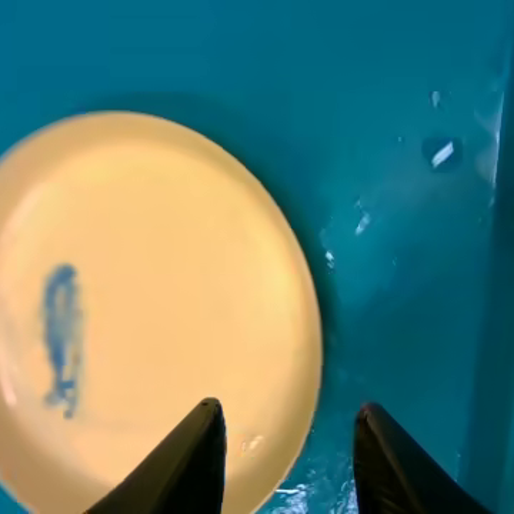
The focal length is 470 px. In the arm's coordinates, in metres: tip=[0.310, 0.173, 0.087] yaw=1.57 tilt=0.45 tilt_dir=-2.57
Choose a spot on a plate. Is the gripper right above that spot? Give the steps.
Plate: pixel (127, 299)
Going straight down, the gripper lands at: (346, 330)
Gap right in the picture ≈ -0.099 m
Gap up in the picture ≈ 0.008 m
Picture right, in the arm's axes = (cos(yaw), sin(yaw)) = (cos(1.57), sin(1.57)) = (0.001, 1.000)
Picture up, in the arm's axes = (-sin(yaw), cos(yaw)) = (-1.000, 0.001)
Move = gap right × picture right + gap up × picture up = -0.099 × (0.001, 1.000) + 0.008 × (-1.000, 0.001) = (-0.008, -0.099) m
Target = tip + move = (0.310, 0.173) + (-0.008, -0.099) = (0.302, 0.074) m
Distance to move = √((-0.008)² + (-0.099)²) = 0.099 m
Lined up (within 0.02 m)? 0.099 ≥ 0.02, so no
